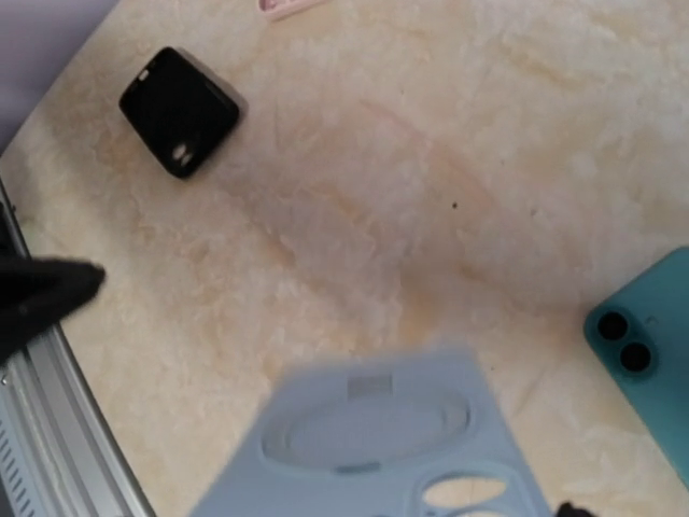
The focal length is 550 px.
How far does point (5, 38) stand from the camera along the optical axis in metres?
0.57

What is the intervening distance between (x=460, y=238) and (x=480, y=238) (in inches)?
0.46

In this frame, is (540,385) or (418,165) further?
(418,165)

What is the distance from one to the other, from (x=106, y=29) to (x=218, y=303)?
41.6cm

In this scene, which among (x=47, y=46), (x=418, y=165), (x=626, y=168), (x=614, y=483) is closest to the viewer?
(x=614, y=483)

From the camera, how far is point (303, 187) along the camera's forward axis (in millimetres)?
365

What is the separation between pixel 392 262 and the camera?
12.42 inches

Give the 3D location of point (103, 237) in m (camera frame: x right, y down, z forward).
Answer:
(-0.202, -0.019, 0.450)

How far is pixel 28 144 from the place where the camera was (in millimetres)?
582

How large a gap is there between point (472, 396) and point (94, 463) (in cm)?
28.0

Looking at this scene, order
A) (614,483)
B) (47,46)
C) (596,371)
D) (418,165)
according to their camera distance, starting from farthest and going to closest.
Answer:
(47,46) → (418,165) → (596,371) → (614,483)

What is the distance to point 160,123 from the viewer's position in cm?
45.3

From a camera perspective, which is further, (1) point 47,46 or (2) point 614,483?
(1) point 47,46

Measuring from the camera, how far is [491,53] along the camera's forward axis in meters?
0.33

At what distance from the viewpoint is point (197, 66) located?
46.8cm

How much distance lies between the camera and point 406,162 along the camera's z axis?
334 mm

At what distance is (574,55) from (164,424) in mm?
353

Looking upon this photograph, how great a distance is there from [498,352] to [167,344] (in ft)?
0.75

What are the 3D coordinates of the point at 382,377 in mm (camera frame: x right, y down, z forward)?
(24, 66, 300)

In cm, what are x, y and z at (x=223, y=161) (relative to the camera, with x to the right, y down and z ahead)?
(-8.8, -7.5, 41.0)

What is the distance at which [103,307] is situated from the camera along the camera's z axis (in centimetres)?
42.1

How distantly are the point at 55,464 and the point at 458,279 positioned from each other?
1.116ft
